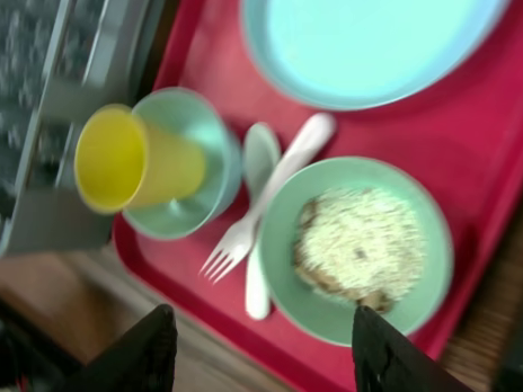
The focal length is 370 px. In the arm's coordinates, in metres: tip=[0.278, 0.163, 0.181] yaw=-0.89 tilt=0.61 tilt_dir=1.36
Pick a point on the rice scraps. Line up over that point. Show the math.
Rice scraps: at (364, 246)
Spot straight below the gripper: (365, 246)
Offset right in the image ≈ 0.000 m
Offset up in the image ≈ 0.000 m
Image right, in the arm's axes = (cos(yaw), sin(yaw)) = (cos(-0.89), sin(-0.89)) = (0.629, -0.777)
Image up, in the arm's axes = (-sin(yaw), cos(yaw)) = (0.777, 0.629)
Move = offset right × image right + offset up × image up = 0.000 × (0.629, -0.777) + 0.000 × (0.777, 0.629) = (0.000, 0.000) m
Target = tip + move = (0.278, 0.163) + (0.000, 0.000) = (0.278, 0.163) m
Length of the move = √(0.000² + 0.000²) = 0.000 m
Lined up already (within 0.02 m)? 0.000 < 0.02, so yes
